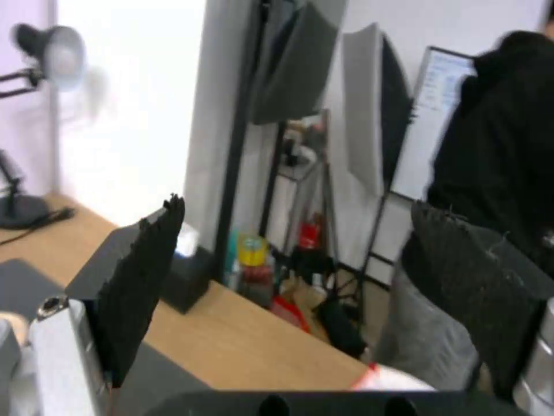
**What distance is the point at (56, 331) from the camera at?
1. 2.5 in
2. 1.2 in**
1. 2.5 in

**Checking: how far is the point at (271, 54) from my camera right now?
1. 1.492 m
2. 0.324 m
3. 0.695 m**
3. 0.695 m

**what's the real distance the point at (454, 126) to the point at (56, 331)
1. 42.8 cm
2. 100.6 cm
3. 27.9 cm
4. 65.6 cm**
2. 100.6 cm

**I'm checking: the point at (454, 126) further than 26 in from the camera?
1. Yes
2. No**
1. Yes

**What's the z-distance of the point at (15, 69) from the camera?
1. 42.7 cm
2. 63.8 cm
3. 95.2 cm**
3. 95.2 cm

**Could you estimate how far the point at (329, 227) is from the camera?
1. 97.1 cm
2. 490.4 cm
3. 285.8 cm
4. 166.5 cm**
3. 285.8 cm

